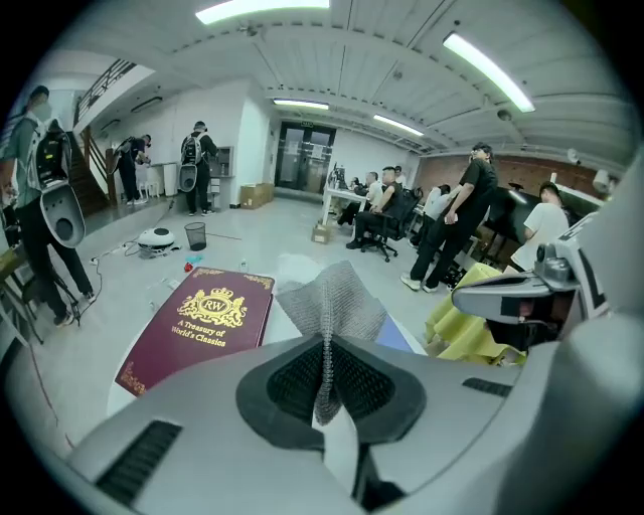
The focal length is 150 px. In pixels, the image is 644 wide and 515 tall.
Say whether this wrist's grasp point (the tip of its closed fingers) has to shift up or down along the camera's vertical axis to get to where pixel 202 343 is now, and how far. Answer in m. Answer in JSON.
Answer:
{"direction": "down", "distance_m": 0.041}

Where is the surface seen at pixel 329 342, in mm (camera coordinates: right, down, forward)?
(3, 56, 96)

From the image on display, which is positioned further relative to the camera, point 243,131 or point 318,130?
point 318,130

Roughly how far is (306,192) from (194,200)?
336.0 cm

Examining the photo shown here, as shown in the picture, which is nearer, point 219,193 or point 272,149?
point 219,193

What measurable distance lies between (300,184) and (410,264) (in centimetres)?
413.6

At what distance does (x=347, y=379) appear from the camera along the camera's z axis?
0.254 ft

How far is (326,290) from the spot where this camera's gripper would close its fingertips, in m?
0.03

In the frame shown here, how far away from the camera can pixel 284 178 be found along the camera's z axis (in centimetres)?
457.1

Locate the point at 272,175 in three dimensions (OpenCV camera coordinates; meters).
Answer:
(-1.694, -2.721, 4.386)

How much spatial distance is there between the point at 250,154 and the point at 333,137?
103.71 inches

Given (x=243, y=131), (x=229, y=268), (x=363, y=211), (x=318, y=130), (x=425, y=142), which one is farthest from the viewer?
(x=318, y=130)

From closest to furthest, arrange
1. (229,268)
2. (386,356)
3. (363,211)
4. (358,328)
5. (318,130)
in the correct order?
(386,356) < (358,328) < (229,268) < (363,211) < (318,130)

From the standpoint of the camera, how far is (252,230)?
207.8cm

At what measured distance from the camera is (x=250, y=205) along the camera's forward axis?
9.615ft

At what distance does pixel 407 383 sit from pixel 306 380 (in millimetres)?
58

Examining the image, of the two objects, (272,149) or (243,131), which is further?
(272,149)

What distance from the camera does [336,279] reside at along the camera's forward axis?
0.417ft

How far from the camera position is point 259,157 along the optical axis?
3.20 m

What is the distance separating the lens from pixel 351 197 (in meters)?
1.92

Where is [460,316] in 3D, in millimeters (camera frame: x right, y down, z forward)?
(675, 282, 585)

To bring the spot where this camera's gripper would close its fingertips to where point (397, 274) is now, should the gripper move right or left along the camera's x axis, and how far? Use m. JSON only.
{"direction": "right", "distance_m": 0.916}

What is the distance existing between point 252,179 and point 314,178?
2.08 meters

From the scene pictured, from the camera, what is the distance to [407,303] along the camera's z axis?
1374 millimetres

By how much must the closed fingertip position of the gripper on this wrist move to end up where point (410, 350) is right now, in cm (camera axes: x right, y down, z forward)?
(14.3, 10.8, 11.7)

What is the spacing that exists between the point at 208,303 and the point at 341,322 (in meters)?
0.19

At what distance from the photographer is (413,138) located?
3078 mm
